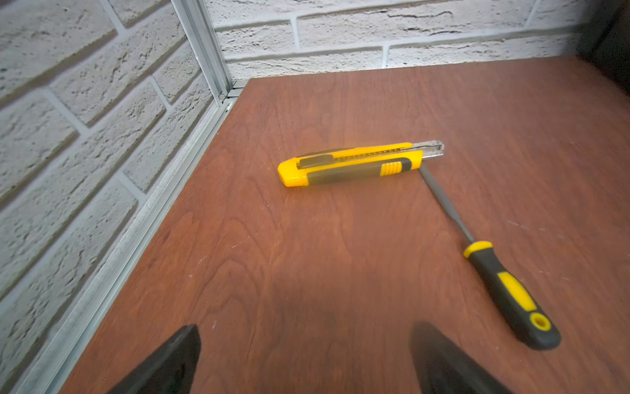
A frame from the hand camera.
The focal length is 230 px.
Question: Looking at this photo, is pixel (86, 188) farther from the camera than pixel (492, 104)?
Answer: no

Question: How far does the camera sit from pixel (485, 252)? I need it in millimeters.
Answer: 157 millimeters

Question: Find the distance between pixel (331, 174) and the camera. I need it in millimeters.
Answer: 216 millimeters

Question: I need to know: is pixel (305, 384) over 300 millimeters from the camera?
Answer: no

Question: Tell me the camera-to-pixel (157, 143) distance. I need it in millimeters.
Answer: 303 millimeters

